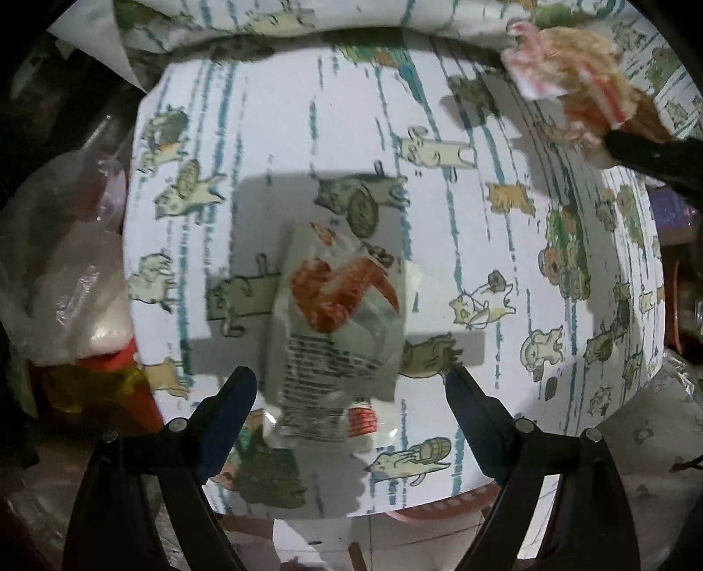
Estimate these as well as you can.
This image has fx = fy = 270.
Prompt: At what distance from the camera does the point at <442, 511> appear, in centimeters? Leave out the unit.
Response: 26.6

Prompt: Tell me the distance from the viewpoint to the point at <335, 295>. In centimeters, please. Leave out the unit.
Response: 12.9

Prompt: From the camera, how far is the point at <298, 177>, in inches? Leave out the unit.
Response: 5.5

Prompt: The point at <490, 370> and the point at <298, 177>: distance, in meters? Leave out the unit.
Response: 0.160

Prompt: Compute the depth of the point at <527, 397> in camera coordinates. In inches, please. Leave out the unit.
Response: 5.7

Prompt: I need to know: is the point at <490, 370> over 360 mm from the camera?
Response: No.

